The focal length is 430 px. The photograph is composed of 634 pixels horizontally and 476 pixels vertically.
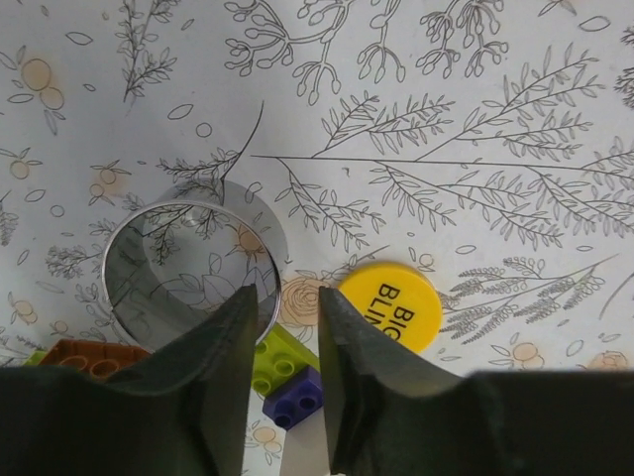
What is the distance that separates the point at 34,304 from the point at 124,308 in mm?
76

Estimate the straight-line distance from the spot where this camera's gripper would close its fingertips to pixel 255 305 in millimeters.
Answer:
14

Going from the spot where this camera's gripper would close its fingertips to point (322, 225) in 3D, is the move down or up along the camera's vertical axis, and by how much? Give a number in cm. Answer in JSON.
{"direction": "up", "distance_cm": 2.6}

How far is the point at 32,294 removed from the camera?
200 mm

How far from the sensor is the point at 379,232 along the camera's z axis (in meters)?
0.181

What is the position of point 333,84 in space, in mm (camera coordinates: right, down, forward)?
(6, -57, 159)

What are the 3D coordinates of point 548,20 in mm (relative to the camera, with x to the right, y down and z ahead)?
(78, -73, 148)

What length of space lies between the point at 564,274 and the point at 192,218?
6.28 inches

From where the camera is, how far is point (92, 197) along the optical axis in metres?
0.179

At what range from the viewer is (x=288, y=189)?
175mm

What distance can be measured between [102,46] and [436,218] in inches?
5.75

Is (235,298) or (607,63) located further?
(607,63)

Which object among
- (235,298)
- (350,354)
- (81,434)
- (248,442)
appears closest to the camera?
(81,434)

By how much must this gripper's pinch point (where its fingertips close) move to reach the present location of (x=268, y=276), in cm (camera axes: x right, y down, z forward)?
(-1.1, -0.3, 4.2)

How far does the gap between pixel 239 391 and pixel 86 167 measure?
0.413ft

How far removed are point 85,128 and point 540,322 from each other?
0.696ft

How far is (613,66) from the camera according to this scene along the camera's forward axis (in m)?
0.153

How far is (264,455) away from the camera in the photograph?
0.236 metres

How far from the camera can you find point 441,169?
16.9cm

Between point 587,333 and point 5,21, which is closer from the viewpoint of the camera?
point 5,21

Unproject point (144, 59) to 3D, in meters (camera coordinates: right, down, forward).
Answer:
(-0.065, -0.067, 0.157)

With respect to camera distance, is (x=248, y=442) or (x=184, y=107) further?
(x=248, y=442)

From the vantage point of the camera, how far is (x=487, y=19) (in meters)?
0.148

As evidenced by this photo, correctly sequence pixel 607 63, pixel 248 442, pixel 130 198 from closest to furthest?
pixel 607 63 < pixel 130 198 < pixel 248 442

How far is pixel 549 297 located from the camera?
18.9 cm

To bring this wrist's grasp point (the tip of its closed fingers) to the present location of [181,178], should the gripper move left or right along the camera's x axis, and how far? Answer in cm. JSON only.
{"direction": "left", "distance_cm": 4.5}

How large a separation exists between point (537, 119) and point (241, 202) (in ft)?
0.380
